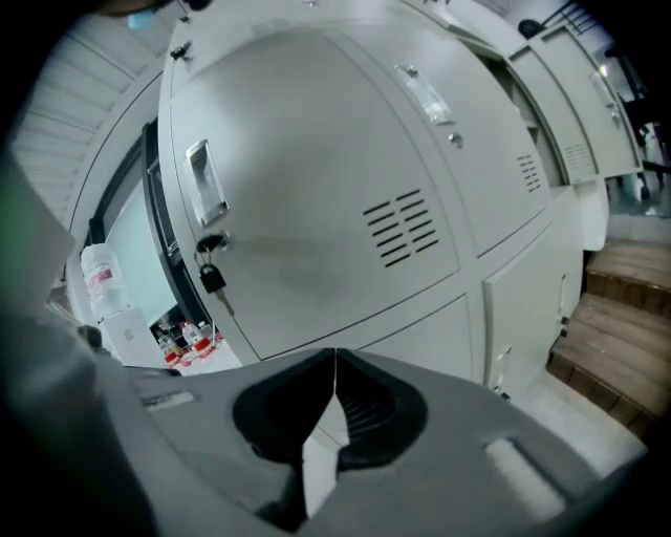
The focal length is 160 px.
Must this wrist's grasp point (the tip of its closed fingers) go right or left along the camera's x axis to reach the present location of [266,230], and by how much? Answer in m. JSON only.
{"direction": "left", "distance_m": 0.061}

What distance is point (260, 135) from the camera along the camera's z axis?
13.1 cm

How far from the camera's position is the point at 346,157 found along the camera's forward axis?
0.138 metres

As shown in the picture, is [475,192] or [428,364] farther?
[428,364]

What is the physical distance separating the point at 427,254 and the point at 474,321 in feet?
0.416

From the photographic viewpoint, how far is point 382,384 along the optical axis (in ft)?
0.204

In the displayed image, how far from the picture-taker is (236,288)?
156 millimetres

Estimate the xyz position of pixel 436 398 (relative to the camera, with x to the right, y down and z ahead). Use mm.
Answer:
(39, 50, 45)

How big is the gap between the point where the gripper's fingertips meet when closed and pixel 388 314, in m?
0.086

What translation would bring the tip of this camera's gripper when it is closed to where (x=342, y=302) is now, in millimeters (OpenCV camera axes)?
(14, -18, 54)

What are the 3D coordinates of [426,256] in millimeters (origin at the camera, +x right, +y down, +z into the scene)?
(97, -13, 155)

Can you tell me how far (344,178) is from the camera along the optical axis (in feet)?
0.464

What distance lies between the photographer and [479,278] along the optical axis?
0.160 metres

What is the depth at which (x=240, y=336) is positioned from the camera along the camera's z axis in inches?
6.49

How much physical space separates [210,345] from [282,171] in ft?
2.206

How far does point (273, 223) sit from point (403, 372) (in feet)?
0.518

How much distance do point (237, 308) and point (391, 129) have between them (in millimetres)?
261

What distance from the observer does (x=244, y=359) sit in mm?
170

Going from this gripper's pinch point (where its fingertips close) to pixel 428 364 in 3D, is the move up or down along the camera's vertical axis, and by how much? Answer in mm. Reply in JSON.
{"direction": "down", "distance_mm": 76}

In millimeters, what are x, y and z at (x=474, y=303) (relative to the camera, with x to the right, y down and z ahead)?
(181, 45, 165)

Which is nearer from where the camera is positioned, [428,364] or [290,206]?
[290,206]

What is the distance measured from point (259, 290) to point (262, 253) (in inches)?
1.54

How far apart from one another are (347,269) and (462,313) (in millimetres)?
161

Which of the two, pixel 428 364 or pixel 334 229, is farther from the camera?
pixel 428 364

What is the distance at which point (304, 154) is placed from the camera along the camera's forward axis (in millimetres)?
136
